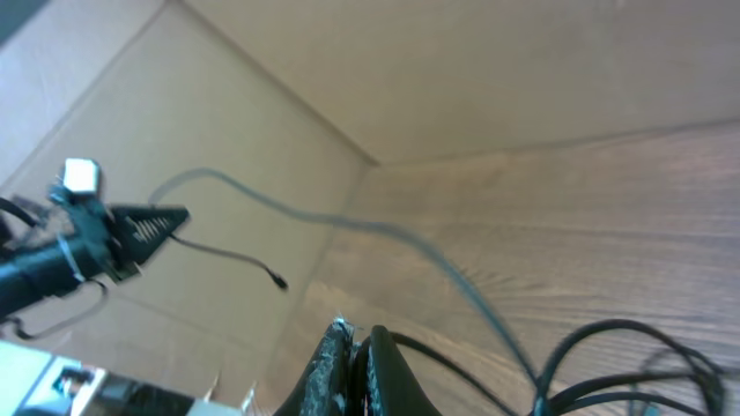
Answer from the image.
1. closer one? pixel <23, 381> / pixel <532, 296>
pixel <532, 296>
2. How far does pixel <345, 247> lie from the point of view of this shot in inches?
39
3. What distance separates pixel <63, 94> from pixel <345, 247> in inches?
28
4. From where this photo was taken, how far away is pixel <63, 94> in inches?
30
